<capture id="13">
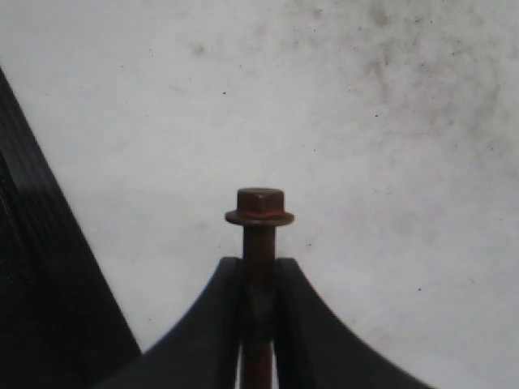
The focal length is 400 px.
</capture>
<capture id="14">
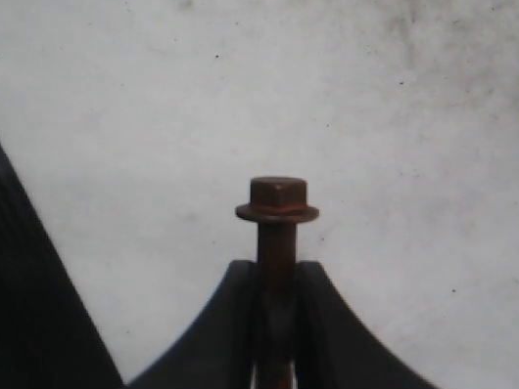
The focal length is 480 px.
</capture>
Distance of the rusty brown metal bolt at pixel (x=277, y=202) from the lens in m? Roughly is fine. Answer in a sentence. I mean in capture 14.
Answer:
As far as I can tell, the rusty brown metal bolt at pixel (x=277, y=202) is 0.11 meters from the camera.
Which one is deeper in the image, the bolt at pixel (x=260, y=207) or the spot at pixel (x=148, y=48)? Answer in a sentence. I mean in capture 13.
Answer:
Seen from the camera, of the spot at pixel (x=148, y=48) and the bolt at pixel (x=260, y=207) the further one is the spot at pixel (x=148, y=48).
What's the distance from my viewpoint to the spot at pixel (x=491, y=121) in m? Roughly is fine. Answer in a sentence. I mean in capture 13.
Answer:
The depth of the spot at pixel (x=491, y=121) is 0.30 meters.
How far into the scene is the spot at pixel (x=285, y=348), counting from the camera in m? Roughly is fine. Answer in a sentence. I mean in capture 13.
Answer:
The camera is separated from the spot at pixel (x=285, y=348) by 0.09 meters.
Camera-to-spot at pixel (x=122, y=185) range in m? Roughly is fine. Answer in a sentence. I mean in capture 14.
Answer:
The distance between the lens and the spot at pixel (x=122, y=185) is 0.26 meters.
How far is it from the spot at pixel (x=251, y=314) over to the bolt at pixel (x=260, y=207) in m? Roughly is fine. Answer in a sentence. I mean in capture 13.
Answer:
The real-world distance between the spot at pixel (x=251, y=314) and the bolt at pixel (x=260, y=207) is approximately 0.03 meters.
